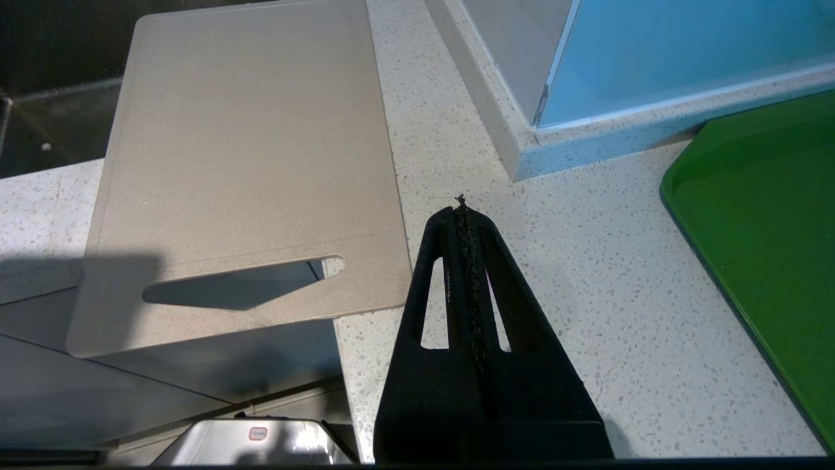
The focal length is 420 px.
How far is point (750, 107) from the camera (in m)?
0.375
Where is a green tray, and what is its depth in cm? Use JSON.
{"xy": [749, 180], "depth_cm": 37.5}
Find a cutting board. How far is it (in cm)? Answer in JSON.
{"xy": [250, 183], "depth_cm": 35.1}
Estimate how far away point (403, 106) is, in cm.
39.6
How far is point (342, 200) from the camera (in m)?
0.342
